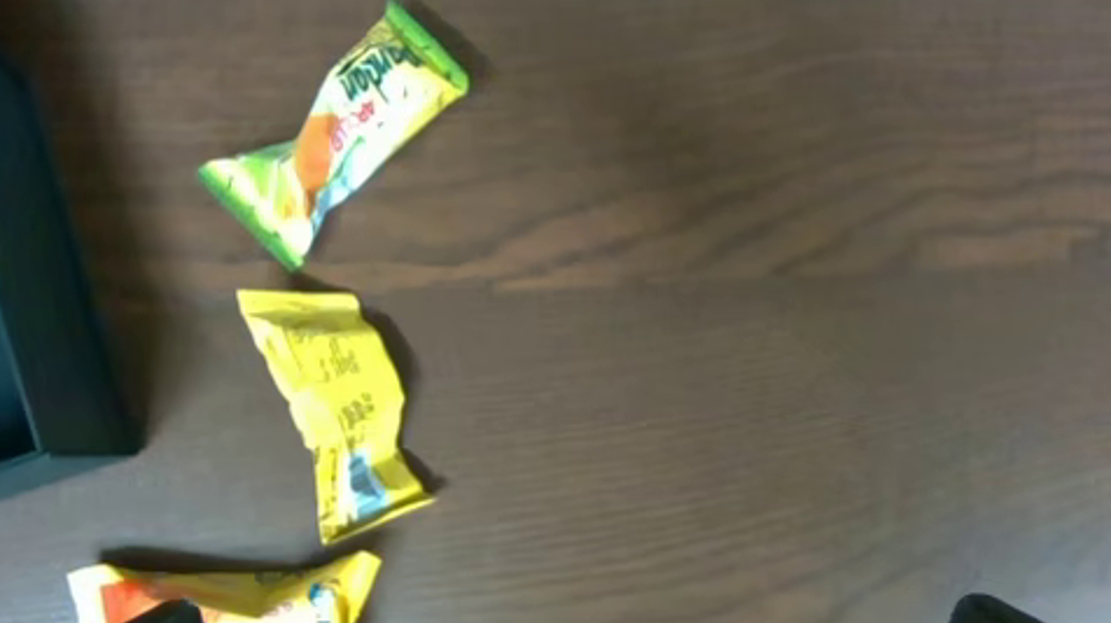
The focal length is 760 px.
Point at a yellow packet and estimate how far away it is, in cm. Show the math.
Position in the image: (320, 344)
Opposite edges: (302, 294), (381, 520)
Apparent size = sqrt((381 - 302)^2 + (520 - 294)^2) = 239 px
Real size ≈ 10.5 cm
Distance from the camera = focal length * real size / apparent size = 760 * 10.5 / 239 = 33.4 cm
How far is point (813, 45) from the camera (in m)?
0.408
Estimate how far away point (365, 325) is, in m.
0.340
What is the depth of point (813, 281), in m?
0.394
